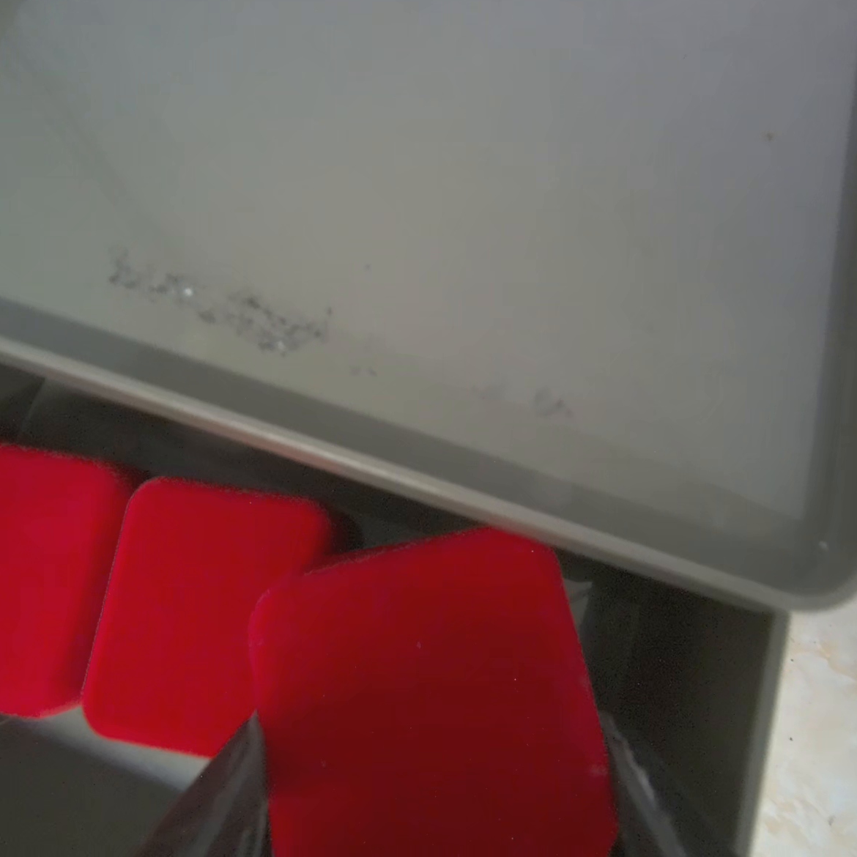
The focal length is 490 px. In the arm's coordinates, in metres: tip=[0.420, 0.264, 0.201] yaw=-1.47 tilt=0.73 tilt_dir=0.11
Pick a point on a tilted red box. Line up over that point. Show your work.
Tilted red box: at (425, 662)
Spot straight below the gripper: (437, 724)
Error right in the image ≈ -0.002 m
Error up in the image ≈ 0.013 m
Image right, in the arm's axes = (cos(yaw), sin(yaw)) = (cos(-1.47), sin(-1.47)) = (0.101, -0.995)
Image up, in the arm's axes = (-sin(yaw), cos(yaw)) = (0.995, 0.101)
Move = error right · image right + error up · image up = -0.002 · (0.101, -0.995) + 0.013 · (0.995, 0.101) = (0.013, 0.003) m
New position = tip + move = (0.420, 0.264) + (0.013, 0.003) = (0.433, 0.267) m
Length of the move = √(0.013² + 0.003²) = 0.013 m
Lined up before the move (within 0.02 m)? 0.013 < 0.02, so yes
